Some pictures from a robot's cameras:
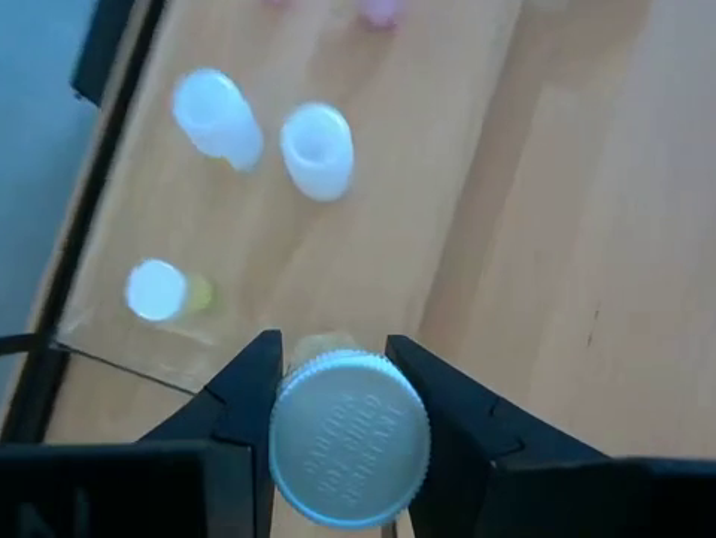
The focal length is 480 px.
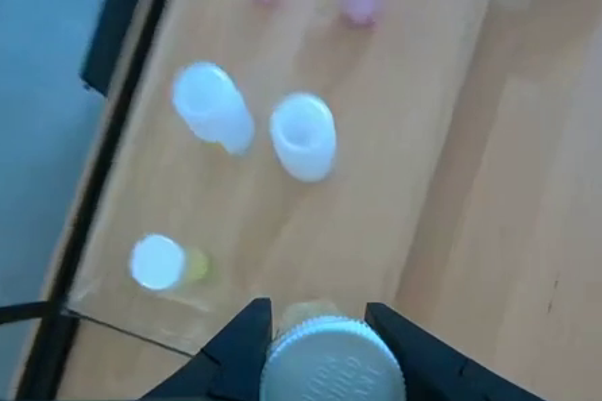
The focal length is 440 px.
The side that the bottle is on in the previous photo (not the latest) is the left.
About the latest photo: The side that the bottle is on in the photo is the left.
